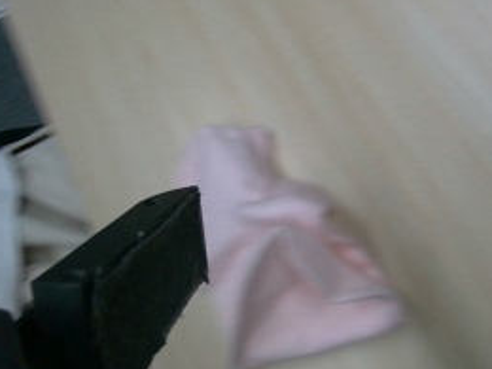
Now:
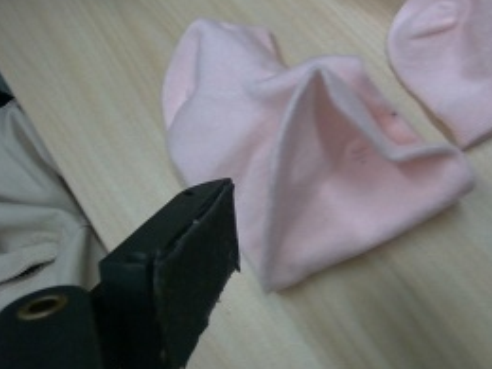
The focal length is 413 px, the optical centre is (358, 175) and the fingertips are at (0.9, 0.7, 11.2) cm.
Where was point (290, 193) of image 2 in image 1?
[253, 310]
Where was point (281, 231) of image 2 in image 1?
[245, 332]
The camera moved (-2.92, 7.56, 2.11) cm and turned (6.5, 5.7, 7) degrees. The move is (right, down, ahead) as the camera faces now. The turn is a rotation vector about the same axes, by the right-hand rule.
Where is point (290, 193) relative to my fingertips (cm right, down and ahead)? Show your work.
Same point in image 1: (253, 310)
Lens distortion: small
Without the rotation = (253, 310) rotated by (-6.5, -5.7, -7) degrees = (224, 385)
Disparity in y = 385 - 193 = 192 px
Pixels from centre = 385 - 175 = 210 px
Depth = (focal length * move down - pixels from centre * move ahead) / disparity = (413 * 7.56 - 210 * 2.11) / 192 = (3122.28 - 443.1) / 192 = 2679.18 / 192 = 14.0 cm
Right of the camera = (x - centre x) * depth / focal length = (290 - 358) * 14.0 / 413 = -2.3 cm
Down from the camera = (y - centre y) * depth / focal length = (193 - 175) * 14.0 / 413 = 0.6 cm
From the fingertips = (right, down, depth) - fingertips = (-2.3, 0.6, 14.0) - (0.9, 0.7, 11.2) = (-3.2, -0.1, 2.8) cm
If I closed now, would that point be between the fingertips? no
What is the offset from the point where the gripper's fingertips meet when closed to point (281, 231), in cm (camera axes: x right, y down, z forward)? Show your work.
Same point in image 1: (245, 332)
Lens distortion: small
Without the rotation = (245, 332) rotated by (-6.5, -5.7, -7) degrees = (217, 411)
Disparity in y = 411 - 231 = 180 px
Pixels from centre = 411 - 175 = 236 px
Depth = (focal length * move down - pixels from centre * move ahead) / disparity = (413 * 7.56 - 236 * 2.11) / 180 = (3122.28 - 497.96) / 180 = 2624.32 / 180 = 14.6 cm
Right of the camera = (x - centre x) * depth / focal length = (281 - 358) * 14.6 / 413 = -2.7 cm
Down from the camera = (y - centre y) * depth / focal length = (231 - 175) * 14.6 / 413 = 2.0 cm
From the fingertips = (right, down, depth) - fingertips = (-2.7, 2.0, 14.6) - (0.9, 0.7, 11.2) = (-3.6, 1.3, 3.4) cm
If I closed now, would that point be between the fingertips? no
